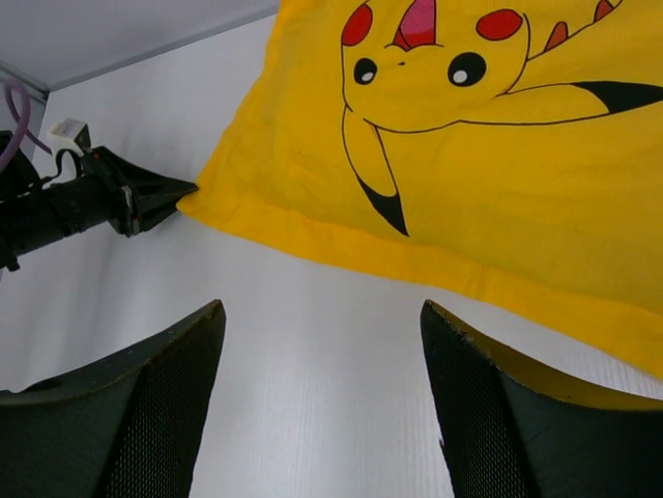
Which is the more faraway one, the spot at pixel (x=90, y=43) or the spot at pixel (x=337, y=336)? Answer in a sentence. Between the spot at pixel (x=90, y=43) and the spot at pixel (x=337, y=336), the object deeper in the scene is the spot at pixel (x=90, y=43).
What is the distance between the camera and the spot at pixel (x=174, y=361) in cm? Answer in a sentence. Along the camera's viewing axis, the spot at pixel (x=174, y=361) is 10.1cm out.
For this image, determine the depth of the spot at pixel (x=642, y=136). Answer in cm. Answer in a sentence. In camera coordinates, the spot at pixel (x=642, y=136) has a depth of 25.8cm.
